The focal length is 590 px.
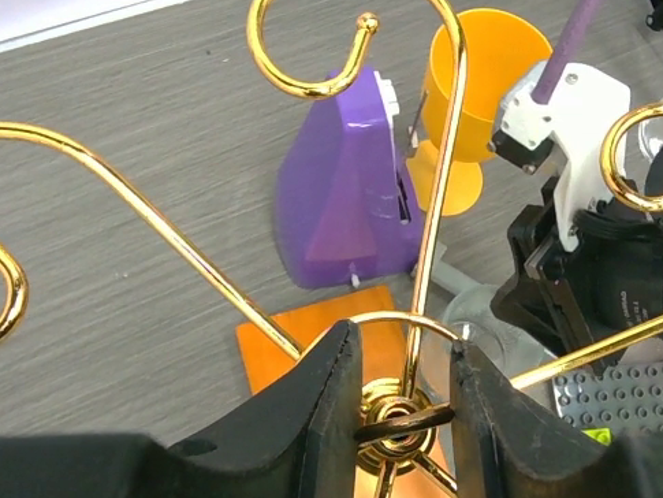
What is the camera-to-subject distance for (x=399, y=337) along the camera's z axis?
0.451m

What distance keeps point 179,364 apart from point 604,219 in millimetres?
330

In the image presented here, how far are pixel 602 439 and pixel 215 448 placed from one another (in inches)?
17.16

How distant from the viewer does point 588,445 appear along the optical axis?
7.3 centimetres

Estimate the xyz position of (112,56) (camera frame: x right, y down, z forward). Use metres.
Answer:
(-0.187, -0.167, 0.553)

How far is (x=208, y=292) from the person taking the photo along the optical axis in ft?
1.585

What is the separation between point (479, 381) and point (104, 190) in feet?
1.516

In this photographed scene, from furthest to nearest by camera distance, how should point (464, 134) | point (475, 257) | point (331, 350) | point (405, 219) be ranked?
point (475, 257) > point (405, 219) > point (464, 134) > point (331, 350)

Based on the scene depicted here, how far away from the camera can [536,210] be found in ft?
0.929

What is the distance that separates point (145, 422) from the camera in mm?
449

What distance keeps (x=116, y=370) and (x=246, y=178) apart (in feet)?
0.597

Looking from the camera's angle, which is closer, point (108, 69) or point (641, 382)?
point (641, 382)

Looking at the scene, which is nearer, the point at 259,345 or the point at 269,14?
the point at 259,345

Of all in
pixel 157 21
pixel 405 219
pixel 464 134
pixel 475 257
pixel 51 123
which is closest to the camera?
pixel 464 134

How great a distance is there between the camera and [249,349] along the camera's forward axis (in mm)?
451

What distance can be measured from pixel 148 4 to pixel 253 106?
0.141m

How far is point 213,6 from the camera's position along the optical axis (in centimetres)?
57.6

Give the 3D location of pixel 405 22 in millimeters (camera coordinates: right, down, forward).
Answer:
(73, -219, 577)

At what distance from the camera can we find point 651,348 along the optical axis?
46.9cm

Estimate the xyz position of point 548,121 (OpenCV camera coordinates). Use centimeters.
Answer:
(9.0, -5.3, 23.6)

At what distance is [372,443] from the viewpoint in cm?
14.5

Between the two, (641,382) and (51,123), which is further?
(51,123)

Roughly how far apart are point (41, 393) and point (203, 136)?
23.6 centimetres
